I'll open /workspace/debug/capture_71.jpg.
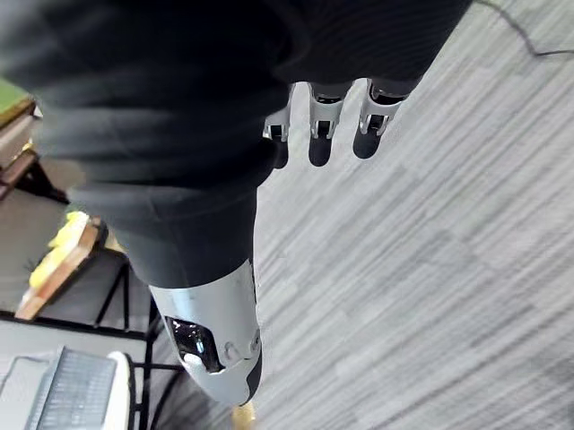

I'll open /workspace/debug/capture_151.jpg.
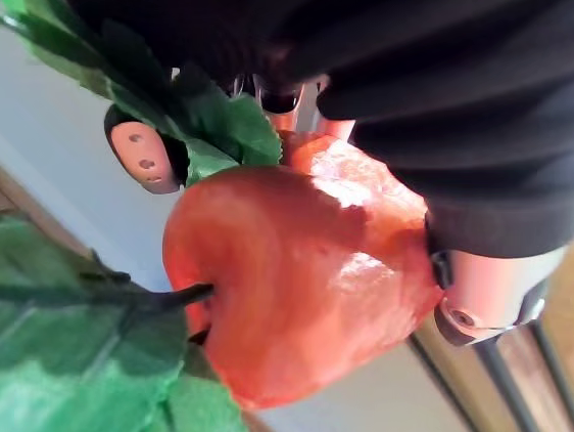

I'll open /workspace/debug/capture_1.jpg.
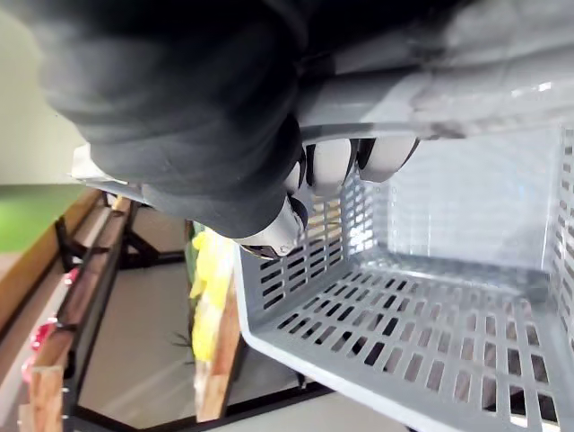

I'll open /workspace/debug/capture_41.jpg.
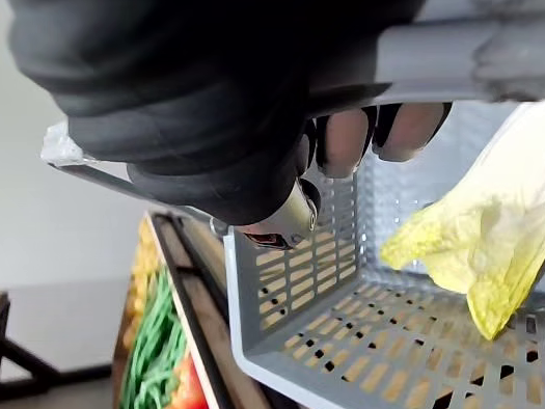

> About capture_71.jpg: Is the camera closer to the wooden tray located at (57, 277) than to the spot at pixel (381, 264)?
no
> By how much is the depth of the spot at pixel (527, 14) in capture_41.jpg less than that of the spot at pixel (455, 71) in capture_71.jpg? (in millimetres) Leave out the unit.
796
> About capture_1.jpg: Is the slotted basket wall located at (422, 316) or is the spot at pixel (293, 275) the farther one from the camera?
spot at pixel (293, 275)
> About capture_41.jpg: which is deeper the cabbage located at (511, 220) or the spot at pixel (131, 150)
cabbage located at (511, 220)
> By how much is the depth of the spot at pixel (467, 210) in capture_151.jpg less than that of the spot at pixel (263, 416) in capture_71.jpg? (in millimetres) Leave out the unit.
850
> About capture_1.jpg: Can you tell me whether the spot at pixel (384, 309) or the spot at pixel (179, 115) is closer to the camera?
spot at pixel (179, 115)
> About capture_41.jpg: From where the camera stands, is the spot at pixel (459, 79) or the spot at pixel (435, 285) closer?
spot at pixel (459, 79)
